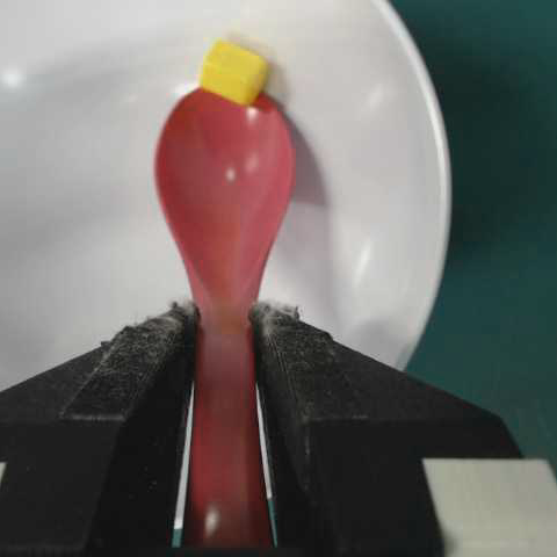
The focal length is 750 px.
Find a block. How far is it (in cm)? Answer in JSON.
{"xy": [234, 70], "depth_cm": 20.0}
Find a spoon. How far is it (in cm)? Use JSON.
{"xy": [225, 197], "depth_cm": 17.6}
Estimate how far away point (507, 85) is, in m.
0.230
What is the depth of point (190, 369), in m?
0.133
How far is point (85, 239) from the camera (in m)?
0.230
